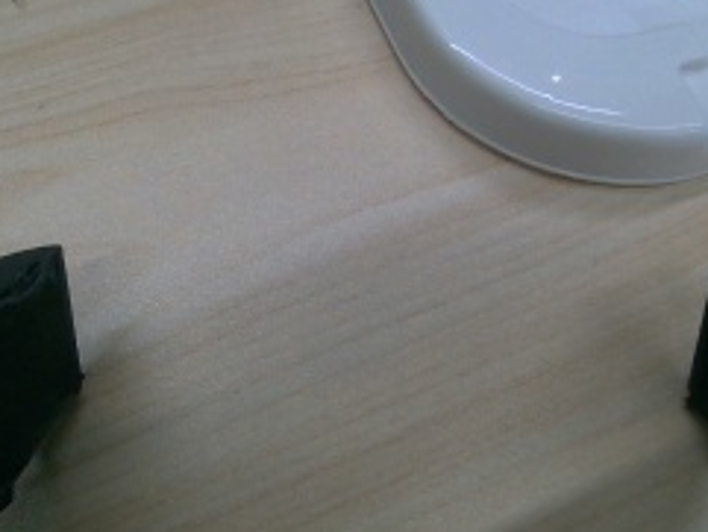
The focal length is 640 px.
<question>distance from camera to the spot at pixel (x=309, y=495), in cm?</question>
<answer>9.1 cm</answer>
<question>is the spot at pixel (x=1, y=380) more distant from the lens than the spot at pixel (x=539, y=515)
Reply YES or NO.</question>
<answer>NO</answer>
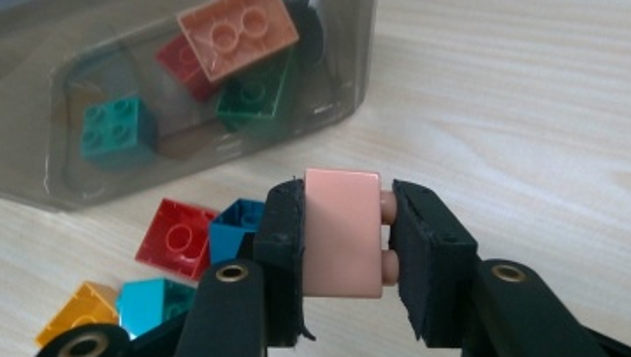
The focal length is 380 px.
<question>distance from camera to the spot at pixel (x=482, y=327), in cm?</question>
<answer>6.7 cm</answer>
